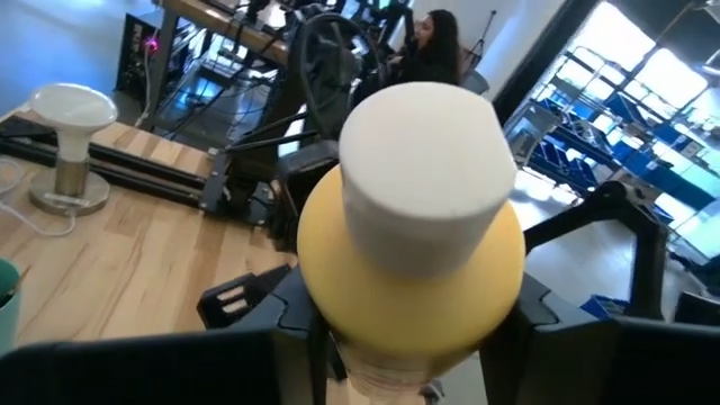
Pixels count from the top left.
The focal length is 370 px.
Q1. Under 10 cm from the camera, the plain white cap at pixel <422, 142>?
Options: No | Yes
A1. Yes

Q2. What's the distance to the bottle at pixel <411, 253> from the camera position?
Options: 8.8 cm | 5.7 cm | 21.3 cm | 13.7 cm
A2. 5.7 cm

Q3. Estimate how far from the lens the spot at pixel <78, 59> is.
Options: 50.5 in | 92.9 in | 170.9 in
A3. 92.9 in

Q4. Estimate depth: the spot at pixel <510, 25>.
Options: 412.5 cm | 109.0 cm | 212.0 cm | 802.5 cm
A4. 412.5 cm

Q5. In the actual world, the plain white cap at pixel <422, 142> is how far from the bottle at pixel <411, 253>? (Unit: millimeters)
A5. 17 mm

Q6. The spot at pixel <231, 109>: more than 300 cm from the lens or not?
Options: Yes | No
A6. No

